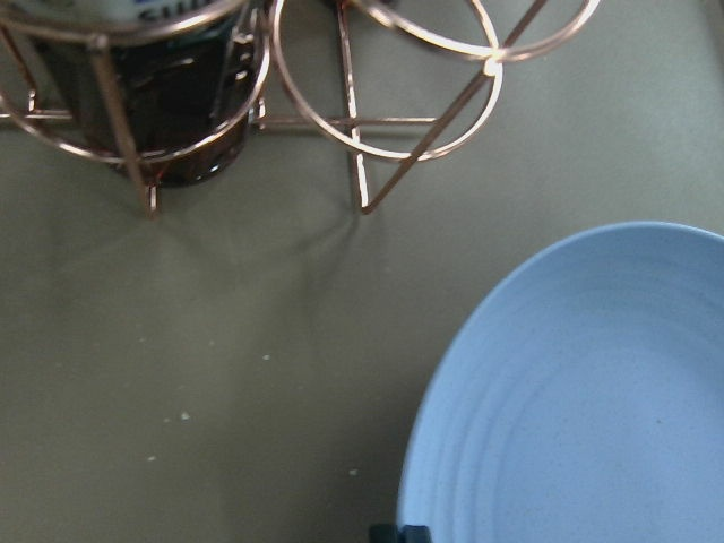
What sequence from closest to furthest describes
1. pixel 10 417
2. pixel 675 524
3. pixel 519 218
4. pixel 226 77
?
1. pixel 226 77
2. pixel 10 417
3. pixel 675 524
4. pixel 519 218

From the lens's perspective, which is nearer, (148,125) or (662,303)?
(148,125)

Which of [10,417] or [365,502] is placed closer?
[10,417]

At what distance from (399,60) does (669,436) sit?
0.211 m

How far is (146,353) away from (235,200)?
7.2 centimetres

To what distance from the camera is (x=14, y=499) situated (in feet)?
0.599

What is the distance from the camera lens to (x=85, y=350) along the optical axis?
7.82 inches

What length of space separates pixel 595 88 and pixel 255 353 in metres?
0.237

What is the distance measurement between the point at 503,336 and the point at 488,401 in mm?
24

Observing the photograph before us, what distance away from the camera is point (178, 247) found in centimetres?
21.6

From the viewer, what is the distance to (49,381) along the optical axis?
19.3cm

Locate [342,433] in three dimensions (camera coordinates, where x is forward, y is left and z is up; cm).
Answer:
(21.7, 0.8, -6.6)

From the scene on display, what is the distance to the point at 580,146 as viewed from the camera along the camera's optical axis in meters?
0.285

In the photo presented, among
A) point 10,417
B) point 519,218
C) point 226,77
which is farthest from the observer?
point 519,218

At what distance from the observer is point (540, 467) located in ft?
0.652

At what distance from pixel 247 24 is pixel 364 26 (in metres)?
0.112

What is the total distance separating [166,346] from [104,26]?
130 millimetres

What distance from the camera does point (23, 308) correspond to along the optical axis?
19.6 cm

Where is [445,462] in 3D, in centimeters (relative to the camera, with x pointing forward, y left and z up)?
(17.9, -2.8, -6.4)

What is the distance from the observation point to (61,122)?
0.213m

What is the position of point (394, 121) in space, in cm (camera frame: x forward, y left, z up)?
(25.4, -1.5, 7.4)

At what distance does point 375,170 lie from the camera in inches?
9.76

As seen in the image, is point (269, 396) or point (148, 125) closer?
point (148, 125)
